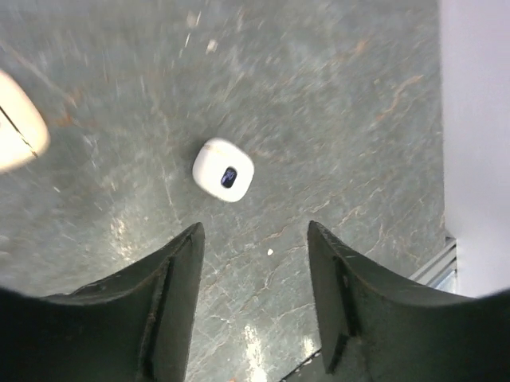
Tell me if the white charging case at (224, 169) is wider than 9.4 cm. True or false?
False.

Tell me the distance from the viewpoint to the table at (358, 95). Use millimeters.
409 mm.

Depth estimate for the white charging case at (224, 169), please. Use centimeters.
25.3 cm.

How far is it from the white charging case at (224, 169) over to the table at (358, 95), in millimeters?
248 mm.

